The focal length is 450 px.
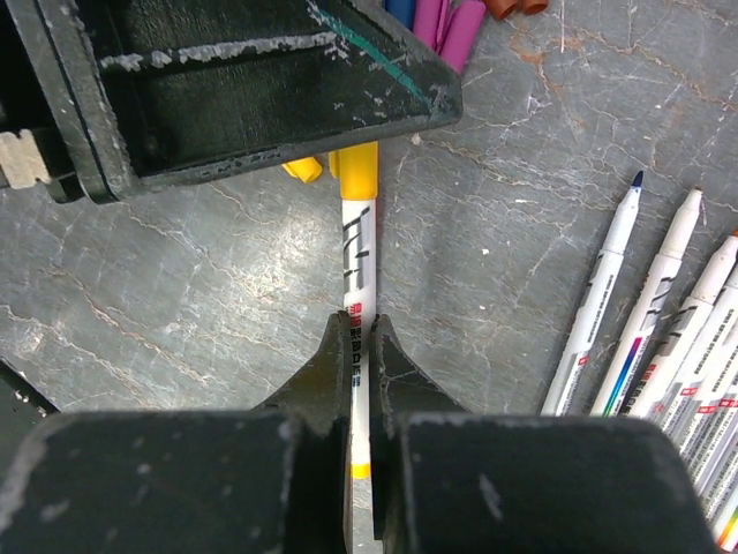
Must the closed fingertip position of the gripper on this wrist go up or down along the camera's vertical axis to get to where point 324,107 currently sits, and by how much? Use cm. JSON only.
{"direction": "up", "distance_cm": 5.6}

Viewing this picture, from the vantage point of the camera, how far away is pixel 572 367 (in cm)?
19.5

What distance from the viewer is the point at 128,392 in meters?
0.243

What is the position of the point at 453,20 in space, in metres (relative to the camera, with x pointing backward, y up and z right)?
(-0.190, 0.110, 0.036)

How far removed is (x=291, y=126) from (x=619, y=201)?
0.157m

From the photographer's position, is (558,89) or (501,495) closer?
(501,495)

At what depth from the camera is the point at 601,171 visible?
0.195 m

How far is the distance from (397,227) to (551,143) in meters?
0.077

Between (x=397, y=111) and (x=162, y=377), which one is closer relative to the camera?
(x=397, y=111)

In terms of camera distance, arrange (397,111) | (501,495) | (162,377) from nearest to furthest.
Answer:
(501,495) < (397,111) < (162,377)

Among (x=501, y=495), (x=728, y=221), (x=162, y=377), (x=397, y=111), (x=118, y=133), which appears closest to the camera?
(x=501, y=495)

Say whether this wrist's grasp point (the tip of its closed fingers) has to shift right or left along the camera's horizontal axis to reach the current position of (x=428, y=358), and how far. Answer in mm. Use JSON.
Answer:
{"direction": "right", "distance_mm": 30}

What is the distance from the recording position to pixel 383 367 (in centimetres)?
9.9

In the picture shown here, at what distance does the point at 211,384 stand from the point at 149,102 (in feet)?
0.577

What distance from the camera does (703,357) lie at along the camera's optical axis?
186 millimetres

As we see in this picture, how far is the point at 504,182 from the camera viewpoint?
7.93 inches

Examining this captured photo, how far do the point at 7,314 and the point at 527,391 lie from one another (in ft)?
0.929

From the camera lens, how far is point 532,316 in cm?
20.5

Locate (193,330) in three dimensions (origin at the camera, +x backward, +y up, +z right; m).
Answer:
(-0.233, -0.027, -0.091)

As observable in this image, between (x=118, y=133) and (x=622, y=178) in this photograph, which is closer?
(x=118, y=133)

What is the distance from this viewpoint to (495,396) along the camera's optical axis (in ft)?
0.693

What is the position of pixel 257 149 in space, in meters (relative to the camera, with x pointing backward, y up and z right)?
(-0.100, 0.029, -0.025)

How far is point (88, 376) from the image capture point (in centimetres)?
24.7

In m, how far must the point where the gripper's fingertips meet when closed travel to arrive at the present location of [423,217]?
0.079

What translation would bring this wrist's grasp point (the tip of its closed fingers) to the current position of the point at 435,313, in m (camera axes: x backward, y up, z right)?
(-0.063, 0.000, 0.033)

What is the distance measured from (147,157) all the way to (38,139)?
17 mm

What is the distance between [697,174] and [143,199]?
25.9cm
